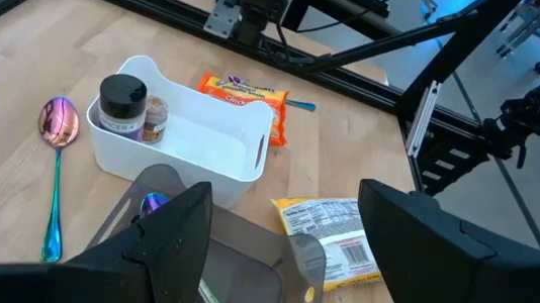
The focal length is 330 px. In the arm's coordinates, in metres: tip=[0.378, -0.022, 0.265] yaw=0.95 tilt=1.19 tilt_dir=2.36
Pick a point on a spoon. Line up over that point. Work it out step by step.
Spoon: at (58, 118)
Going straight down, the gripper lands: below the image
Error right in the image ≈ -0.166 m
Error up in the image ≈ 0.224 m
Image right, in the arm's axes = (cos(yaw), sin(yaw)) = (cos(0.95), sin(0.95)) = (0.582, 0.813)
Image up, in the arm's axes = (-sin(yaw), cos(yaw)) = (-0.813, 0.582)
Move = error right × image right + error up × image up = -0.166 × (0.582, 0.813) + 0.224 × (-0.813, 0.582) = (-0.279, -0.005) m
Goal = tip + move = (0.378, -0.022) + (-0.279, -0.005) = (0.099, -0.027) m
Length of the move = √((-0.279)² + (-0.005)²) = 0.279 m
Lined up before the move (within 0.02 m)? 0.279 ≥ 0.02, so no
